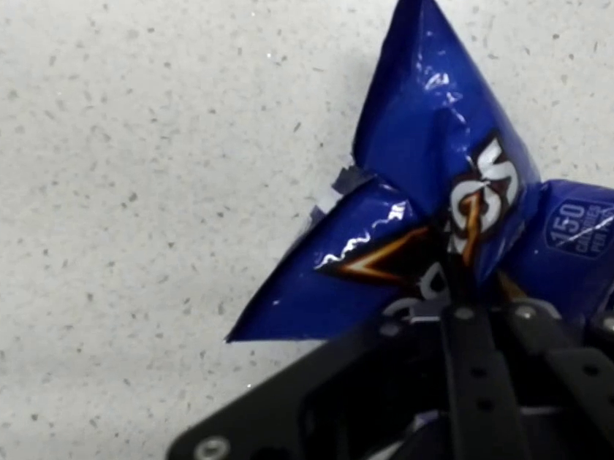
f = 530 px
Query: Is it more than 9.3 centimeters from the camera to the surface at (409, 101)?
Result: yes
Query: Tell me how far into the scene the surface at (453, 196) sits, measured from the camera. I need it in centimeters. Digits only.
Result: 14.2
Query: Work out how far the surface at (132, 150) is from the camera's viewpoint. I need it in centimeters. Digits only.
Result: 19.8
